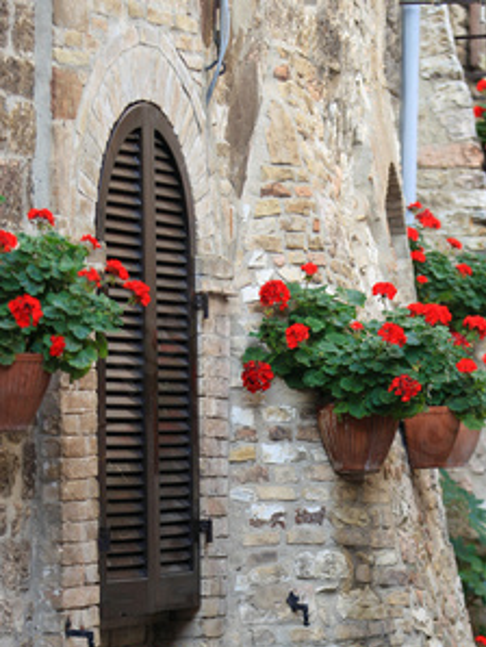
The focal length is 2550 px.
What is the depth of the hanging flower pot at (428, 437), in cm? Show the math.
Endpoints: (432, 406), (432, 469)
Real size ≈ 30.5 cm
Size in pixels = 469 − 406 = 63 px
Distance = focal length × real size ÷ size in pixels = 2550 × 30.5 ÷ 63 = 1234.5 cm
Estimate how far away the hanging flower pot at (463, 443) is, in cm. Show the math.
Endpoints: (463, 424), (447, 468)
Real size ≈ 23.5 cm
Size in pixels = √((463 − 447)² + (468 − 424)²) = 47 px
Distance = focal length × real size ÷ size in pixels = 2550 × 23.5 ÷ 47 = 1275.0 cm
